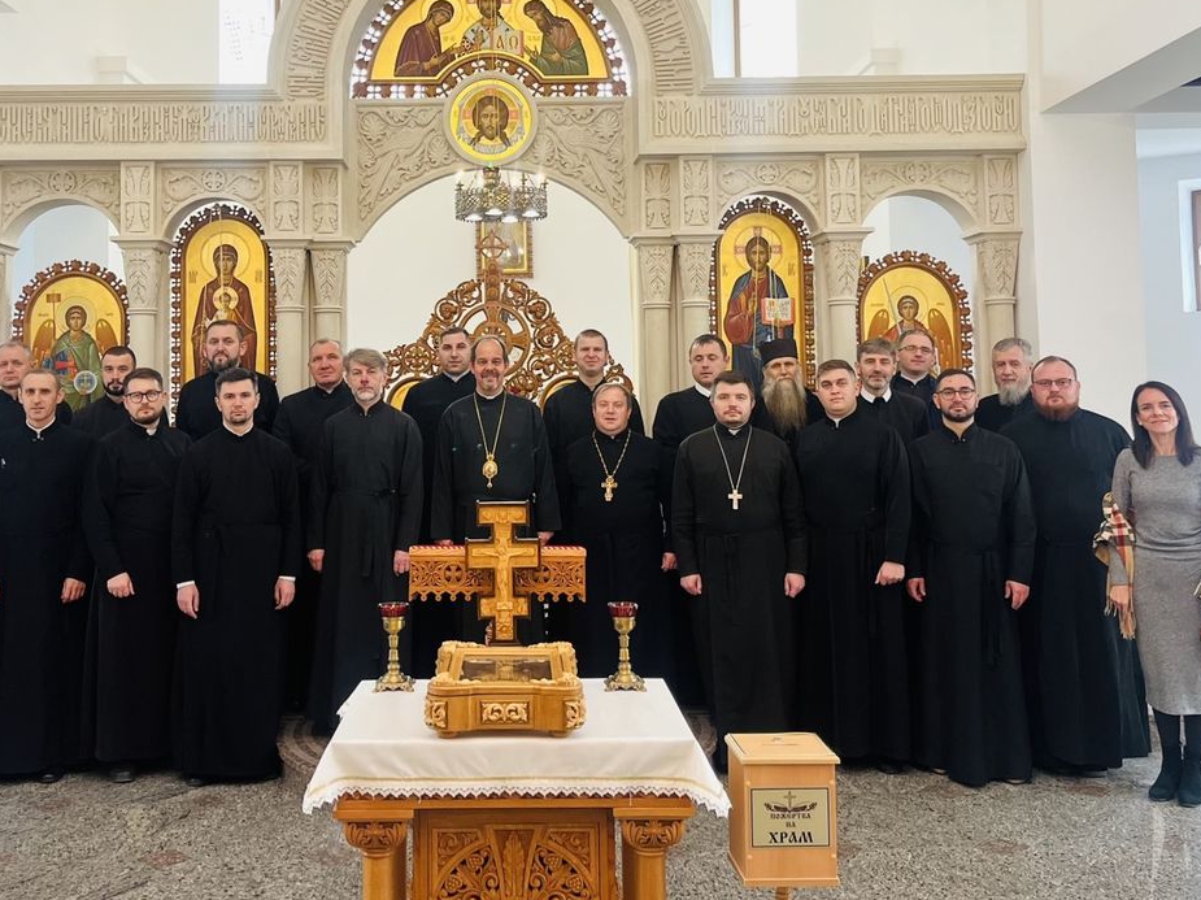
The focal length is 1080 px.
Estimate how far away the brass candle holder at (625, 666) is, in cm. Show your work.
Opposite edges: (625, 601), (625, 691)
Real size: about 26.5 cm
Size in the image = 691 - 601 = 90 px
Depth = focal length * real size / size in the image = 1080 * 26.5 / 90 = 318.0 cm
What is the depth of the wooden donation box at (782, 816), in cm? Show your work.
Opposite edges: (781, 732), (785, 899)
Real size: about 41.6 cm
Size in the image = sqrt((785 - 781)^2 + (899 - 732)^2) = 167 px
Depth = focal length * real size / size in the image = 1080 * 41.6 / 167 = 269.0 cm
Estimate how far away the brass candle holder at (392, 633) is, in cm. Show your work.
Opposite edges: (394, 601), (394, 692)
Real size: about 26.5 cm
Size in the image = 692 - 601 = 91 px
Depth = focal length * real size / size in the image = 1080 * 26.5 / 91 = 314.5 cm
